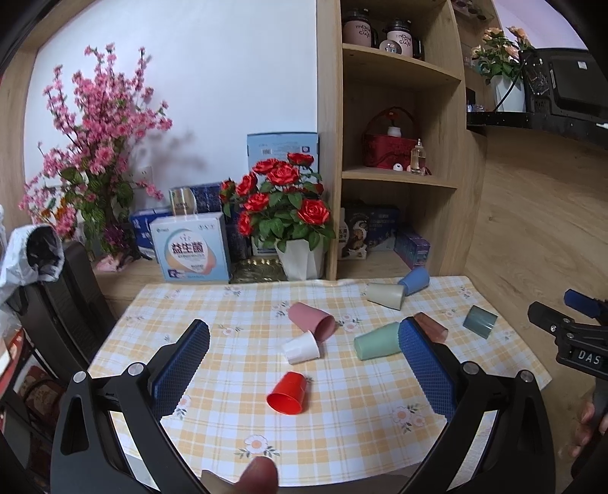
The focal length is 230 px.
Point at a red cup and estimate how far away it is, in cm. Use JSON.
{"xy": [287, 392], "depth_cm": 34.1}
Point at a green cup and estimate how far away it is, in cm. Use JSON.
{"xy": [376, 341], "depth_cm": 45.5}
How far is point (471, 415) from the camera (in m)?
0.044
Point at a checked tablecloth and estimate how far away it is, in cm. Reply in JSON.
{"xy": [236, 380], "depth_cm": 42.1}
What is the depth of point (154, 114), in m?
0.665
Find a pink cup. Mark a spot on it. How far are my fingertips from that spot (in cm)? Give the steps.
Where the fingertips would meet: at (302, 313), depth ~ 13.1 cm
Pink cup: at (312, 320), depth ~ 50.9 cm
Ahead = object depth - fingertip depth = 50.9 - 13.1 = 37.8 cm
Right of the fingertips ~ 2.2 cm
Down from the fingertips ~ 11.8 cm
Distance = sqrt(ahead**2 + right**2 + down**2) = sqrt(37.8**2 + 2.2**2 + 11.8**2) = 39.7 cm
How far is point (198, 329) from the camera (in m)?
0.099
